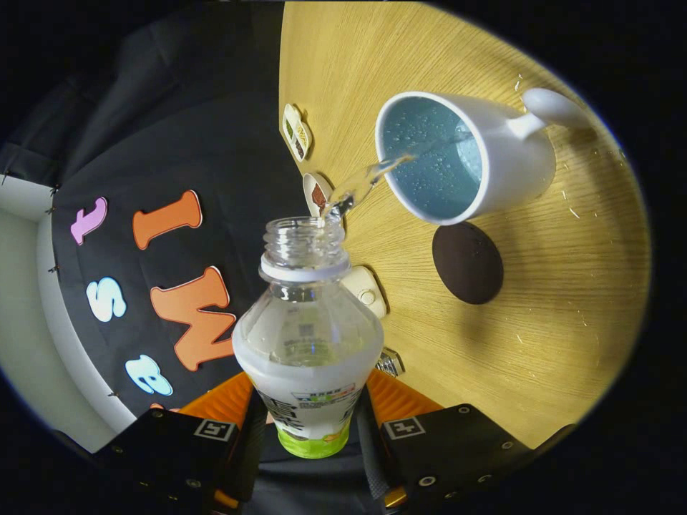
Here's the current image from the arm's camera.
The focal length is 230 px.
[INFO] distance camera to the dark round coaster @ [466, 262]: 0.224 meters
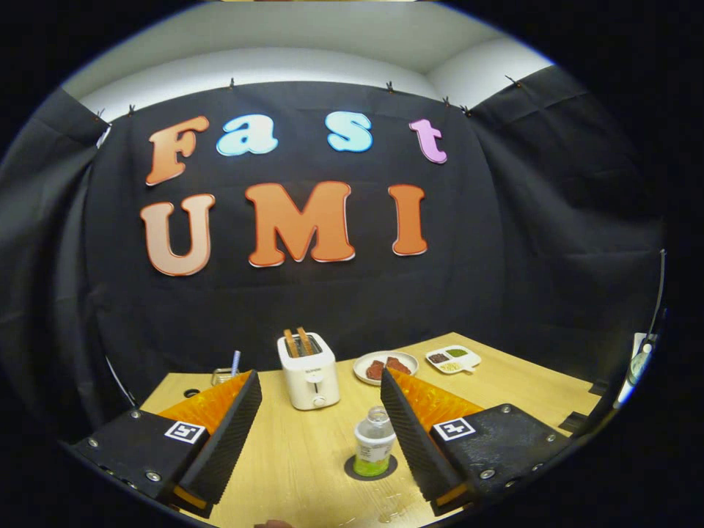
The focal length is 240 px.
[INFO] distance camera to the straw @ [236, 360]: 0.503 meters
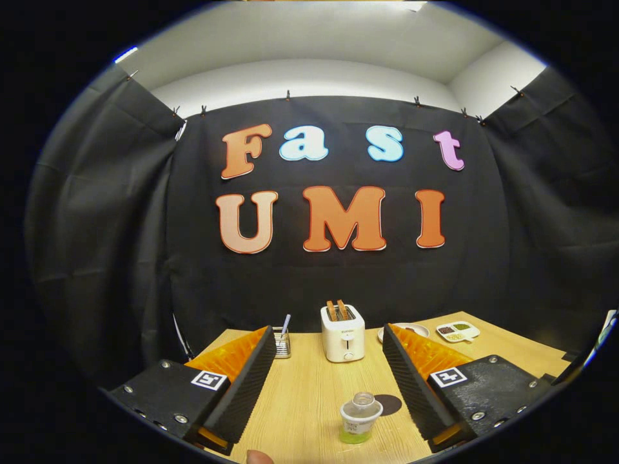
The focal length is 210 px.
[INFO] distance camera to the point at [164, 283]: 0.802 meters
